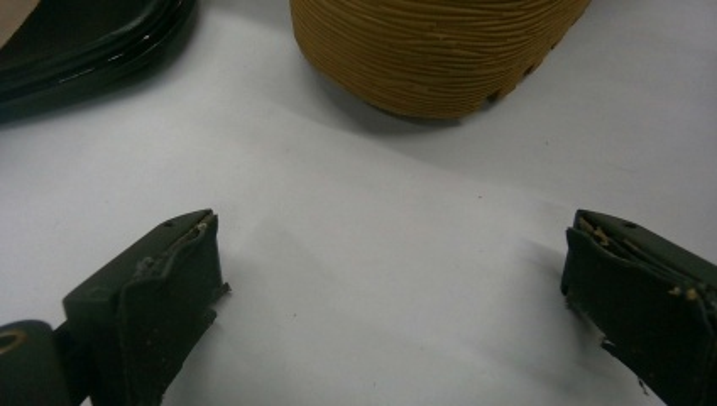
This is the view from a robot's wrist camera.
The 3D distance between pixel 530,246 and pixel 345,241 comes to 5.2 centimeters.
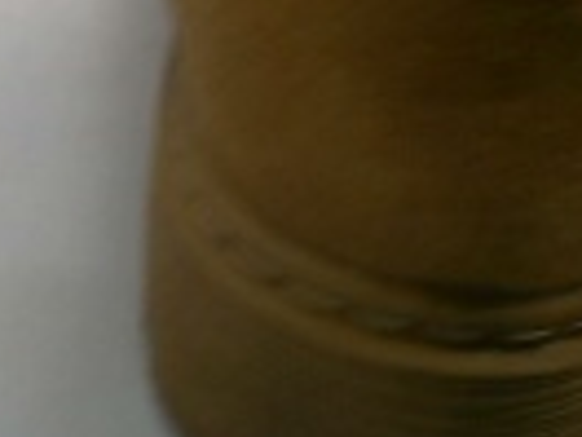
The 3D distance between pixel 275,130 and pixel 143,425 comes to 7.3 centimeters.
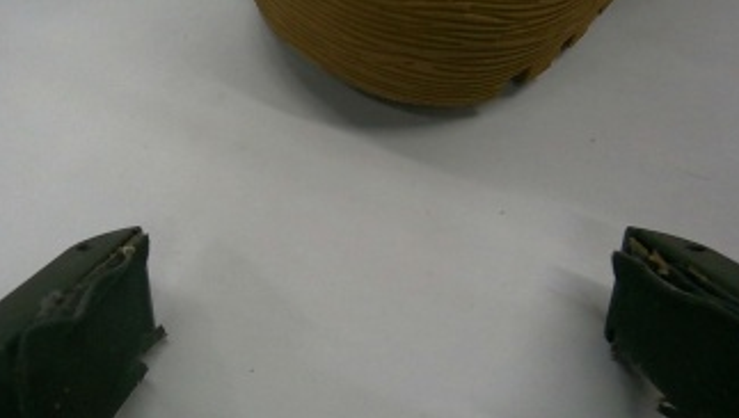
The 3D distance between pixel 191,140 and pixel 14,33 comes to 6.6 centimeters.
